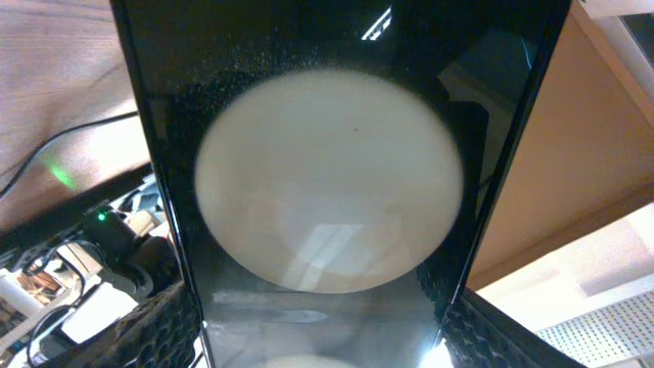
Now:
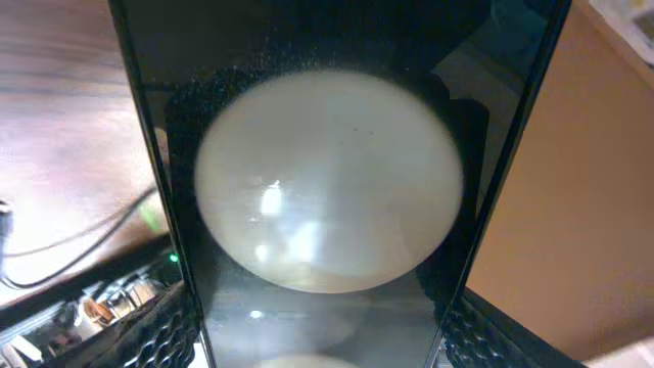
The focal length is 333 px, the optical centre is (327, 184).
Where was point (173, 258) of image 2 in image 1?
[102, 217]
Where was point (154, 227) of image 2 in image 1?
[67, 182]
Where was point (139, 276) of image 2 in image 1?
[63, 238]
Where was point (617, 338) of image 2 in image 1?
[536, 251]
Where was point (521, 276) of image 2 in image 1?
hidden
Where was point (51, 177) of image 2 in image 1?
out of view
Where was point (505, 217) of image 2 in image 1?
hidden
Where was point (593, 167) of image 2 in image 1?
hidden
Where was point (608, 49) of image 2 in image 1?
out of view
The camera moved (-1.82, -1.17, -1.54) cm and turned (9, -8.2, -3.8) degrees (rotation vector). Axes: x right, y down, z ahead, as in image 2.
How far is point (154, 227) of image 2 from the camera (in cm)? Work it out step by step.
In image 1: (67, 182)
Lens distortion: small
Corrected for the turn = (67, 182) rotated by (-9, 8.2, 3.8) degrees = (134, 218)
Parallax in x = 134 - 154 = -20 px
Pixels from centre = 134 - 327 = -193 px
Depth = (focal length · move right - pixels from centre · move ahead) / parallax = (333 · (-1.82) - (-193) · (-1.54)) / (-20) = (-606.06 - 297.22) / (-20) = -903.28 / (-20) = 45.2 cm
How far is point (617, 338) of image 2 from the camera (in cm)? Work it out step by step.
In image 1: (536, 251)
Lens distortion: small
Corrected for the turn = (536, 251) rotated by (-9, 8.2, 3.8) degrees = (616, 337)
Parallax in x = 616 - 617 = -1 px, too small to triangulate
Depth ≈ 76.8 cm
